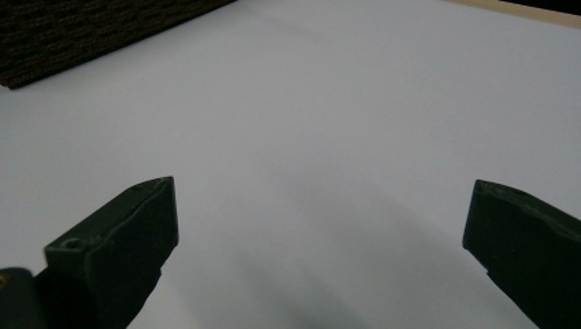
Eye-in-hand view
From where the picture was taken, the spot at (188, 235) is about 0.176 m away.
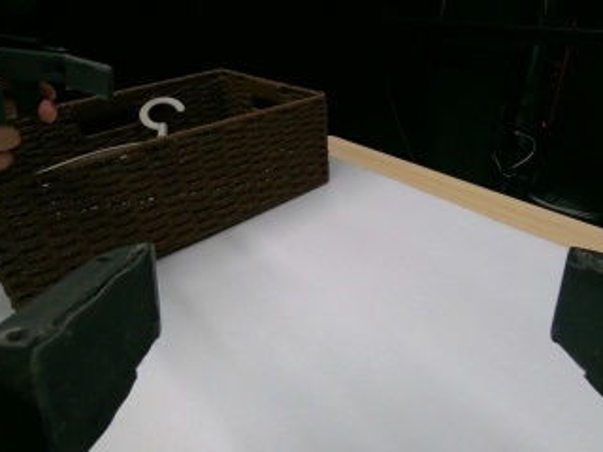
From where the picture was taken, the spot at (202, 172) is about 0.425 m away.
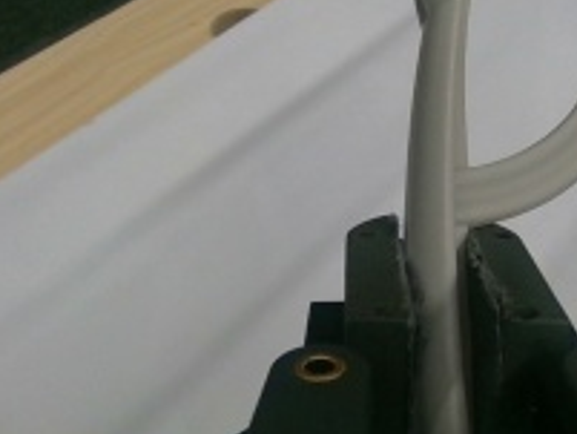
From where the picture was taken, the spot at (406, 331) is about 0.078 m away.
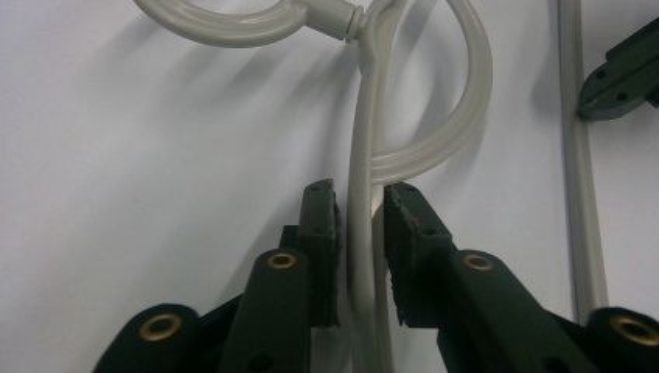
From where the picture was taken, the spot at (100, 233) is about 0.116 m away.
